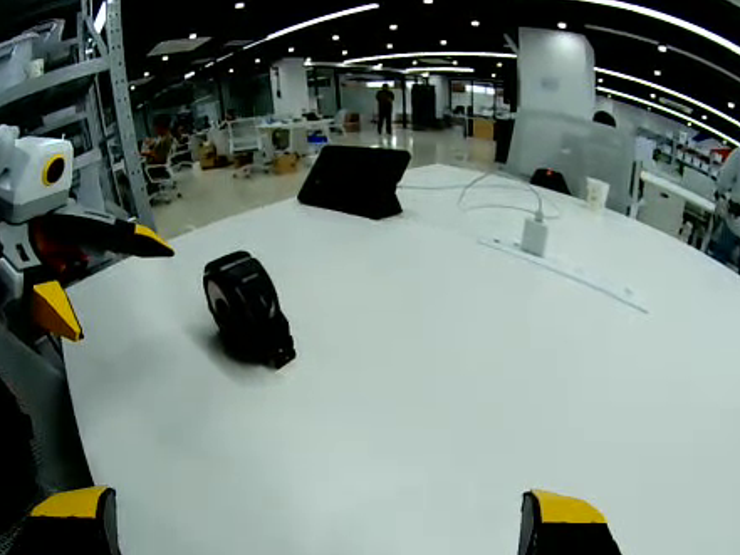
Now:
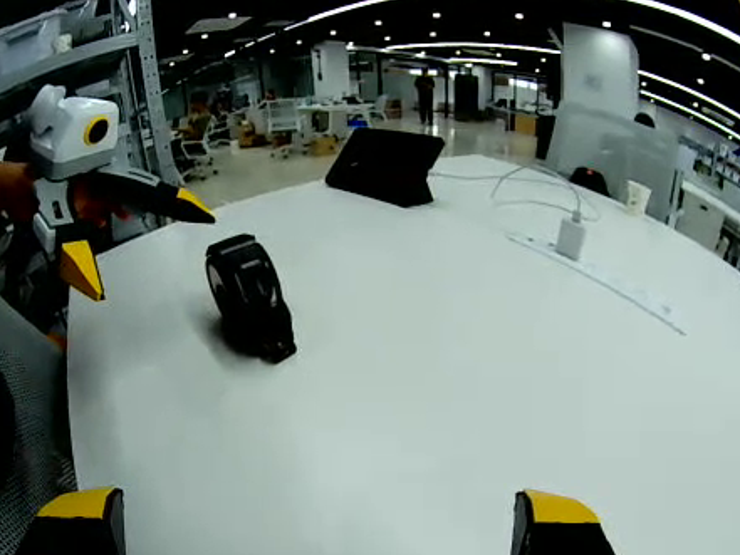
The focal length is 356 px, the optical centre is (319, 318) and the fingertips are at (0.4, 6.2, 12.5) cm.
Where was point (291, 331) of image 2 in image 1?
[290, 338]
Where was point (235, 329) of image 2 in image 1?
[235, 341]
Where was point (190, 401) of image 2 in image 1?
[195, 414]
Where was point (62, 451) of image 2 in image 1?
[75, 472]
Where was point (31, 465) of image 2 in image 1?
[48, 486]
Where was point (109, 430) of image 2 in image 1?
[116, 449]
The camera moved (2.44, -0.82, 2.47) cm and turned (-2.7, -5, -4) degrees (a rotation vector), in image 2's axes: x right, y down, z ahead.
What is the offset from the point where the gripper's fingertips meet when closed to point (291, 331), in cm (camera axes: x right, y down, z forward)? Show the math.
Same point in image 1: (290, 338)
Lens distortion: small
Corrected for the turn = (290, 338) rotated by (2.7, 5, 4) degrees = (320, 320)
Parallax in x = 320 - 291 = 29 px
Pixels from centre = 320 - 319 = 1 px
Depth = (focal length * move right - pixels from centre * move ahead) / parallax = (356 * 2.44 - 1 * 2.47) / 29 = (868.64 - 2.47) / 29 = 866.17 / 29 = 29.9 cm
Right of the camera = (x - centre x) * depth / focal length = (291 - 319) * 29.9 / 356 = -2.4 cm
Down from the camera = (y - centre y) * depth / focal length = (331 - 318) * 29.9 / 356 = 1.1 cm
Offset = (right, down, depth) - fingertips = (-2.4, 1.1, 29.9) - (0.4, 6.2, 12.5) = (-2.8, -5.1, 17.4) cm
Would closing now pinch that exact spot? no
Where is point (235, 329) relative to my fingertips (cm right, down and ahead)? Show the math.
Same point in image 1: (235, 341)
Lens distortion: small
Corrected for the turn = (235, 341) rotated by (2.7, 5, 4) degrees = (267, 319)
Parallax in x = 267 - 235 = 32 px
Pixels from centre = 267 - 319 = -52 px
Depth = (focal length * move right - pixels from centre * move ahead) / parallax = (356 * 2.44 - (-52) * 2.47) / 32 = (868.64 - (-128.44)) / 32 = 997.08 / 32 = 31.2 cm
Right of the camera = (x - centre x) * depth / focal length = (235 - 319) * 31.2 / 356 = -7.4 cm
Down from the camera = (y - centre y) * depth / focal length = (329 - 318) * 31.2 / 356 = 1.0 cm
Offset = (right, down, depth) - fingertips = (-7.4, 1.0, 31.2) - (0.4, 6.2, 12.5) = (-7.8, -5.2, 18.7) cm
Would closing now pinch that exact spot? no
